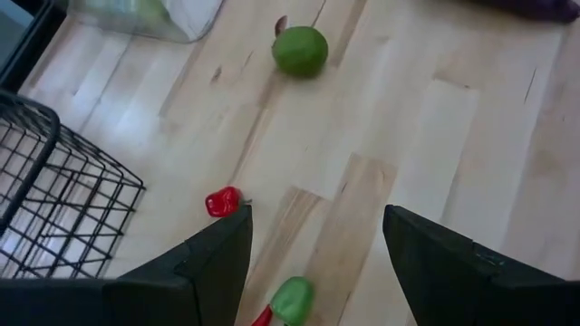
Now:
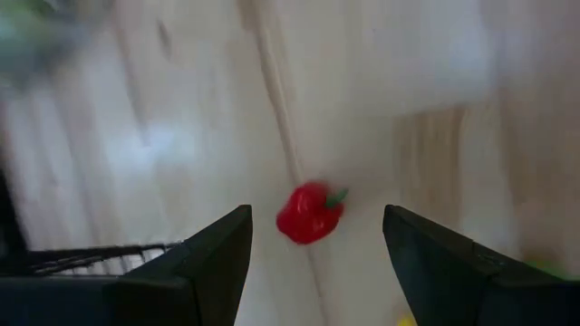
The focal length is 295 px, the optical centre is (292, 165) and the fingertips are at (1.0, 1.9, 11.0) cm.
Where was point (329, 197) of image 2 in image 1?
[241, 199]
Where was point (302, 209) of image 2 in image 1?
[225, 197]
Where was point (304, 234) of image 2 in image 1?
[217, 209]
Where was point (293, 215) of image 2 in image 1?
[217, 198]
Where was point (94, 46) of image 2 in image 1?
[176, 47]
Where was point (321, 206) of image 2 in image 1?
[235, 200]
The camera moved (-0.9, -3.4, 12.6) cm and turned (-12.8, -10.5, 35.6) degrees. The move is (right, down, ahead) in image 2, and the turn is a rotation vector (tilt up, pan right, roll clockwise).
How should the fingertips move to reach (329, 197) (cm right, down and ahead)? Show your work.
In image 1: (241, 199)
Lens distortion: small
Without the rotation = (241, 199) rotated by (12.8, 10.5, -35.6) degrees = (302, 144)
Parallax in y = 144 - 197 = -53 px
Pixels from centre = 144 - 165 = -21 px
Depth = (focal length * move down - pixels from centre * move ahead) / parallax = (295 * (-3.4) - (-21) * 12.6) / (-53) = (-1003 - (-264.6)) / (-53) = -738.4 / (-53) = 13.9 cm
Right of the camera = (x - centre x) * depth / focal length = (329 - 292) * 13.9 / 295 = 1.7 cm
Down from the camera = (y - centre y) * depth / focal length = (197 - 165) * 13.9 / 295 = 1.5 cm
Offset = (right, down, depth) - fingertips = (1.7, 1.5, 13.9) - (1.0, 1.9, 11.0) = (0.7, -0.4, 2.9) cm
Is that point where the fingertips would close? no
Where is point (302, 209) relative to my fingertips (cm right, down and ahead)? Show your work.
In image 1: (225, 197)
Lens distortion: small
Without the rotation = (225, 197) rotated by (12.8, 10.5, -35.6) degrees = (288, 151)
Parallax in y = 151 - 209 = -58 px
Pixels from centre = 151 - 165 = -14 px
Depth = (focal length * move down - pixels from centre * move ahead) / parallax = (295 * (-3.4) - (-14) * 12.6) / (-58) = (-1003 - (-176.4)) / (-58) = -826.6 / (-58) = 14.3 cm
Right of the camera = (x - centre x) * depth / focal length = (302 - 292) * 14.3 / 295 = 0.5 cm
Down from the camera = (y - centre y) * depth / focal length = (209 - 165) * 14.3 / 295 = 2.1 cm
Offset = (right, down, depth) - fingertips = (0.5, 2.1, 14.3) - (1.0, 1.9, 11.0) = (-0.5, 0.2, 3.3) cm
Is that point where the fingertips would close? no
